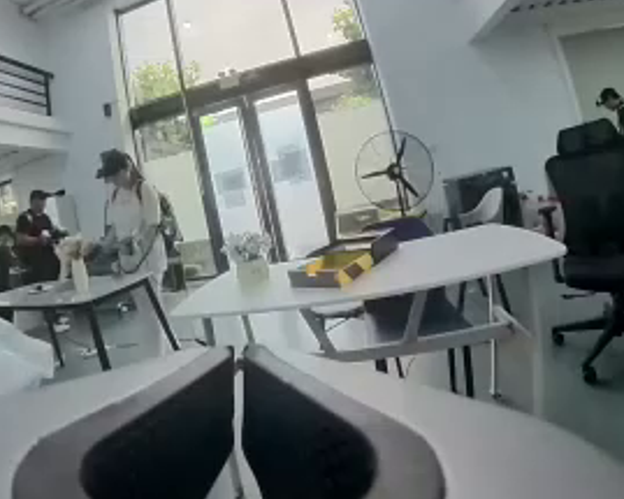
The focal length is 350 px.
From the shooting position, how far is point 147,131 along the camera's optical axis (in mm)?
3690

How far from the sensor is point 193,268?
12.917ft

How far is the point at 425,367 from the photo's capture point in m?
1.804

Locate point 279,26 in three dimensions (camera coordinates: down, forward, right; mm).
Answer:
(-2473, 3396, -300)

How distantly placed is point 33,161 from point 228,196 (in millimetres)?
2762

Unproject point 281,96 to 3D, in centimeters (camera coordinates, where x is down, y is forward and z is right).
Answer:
(-165.5, 354.7, -29.7)

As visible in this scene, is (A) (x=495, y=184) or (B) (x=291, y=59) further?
(B) (x=291, y=59)

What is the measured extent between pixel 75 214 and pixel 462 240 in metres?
4.263

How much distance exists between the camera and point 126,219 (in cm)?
194.1

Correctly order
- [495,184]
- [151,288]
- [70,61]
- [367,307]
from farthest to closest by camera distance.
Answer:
[70,61], [495,184], [151,288], [367,307]

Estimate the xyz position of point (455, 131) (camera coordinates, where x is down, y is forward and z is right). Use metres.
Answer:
(-1.120, 3.297, 1.457)

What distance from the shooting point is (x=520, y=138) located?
10.659 feet

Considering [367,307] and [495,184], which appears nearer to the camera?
[367,307]

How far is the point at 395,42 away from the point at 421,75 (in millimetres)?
426

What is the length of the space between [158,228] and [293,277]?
136.6 cm

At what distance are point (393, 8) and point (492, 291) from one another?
10.577 ft

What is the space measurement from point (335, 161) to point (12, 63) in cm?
396.5

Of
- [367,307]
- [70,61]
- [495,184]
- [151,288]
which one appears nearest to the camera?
[367,307]

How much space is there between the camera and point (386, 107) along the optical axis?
11.048ft

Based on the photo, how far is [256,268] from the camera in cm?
112.1

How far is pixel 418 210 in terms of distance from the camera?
3331 millimetres

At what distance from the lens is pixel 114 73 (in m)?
3.354

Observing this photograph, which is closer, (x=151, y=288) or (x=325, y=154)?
(x=151, y=288)
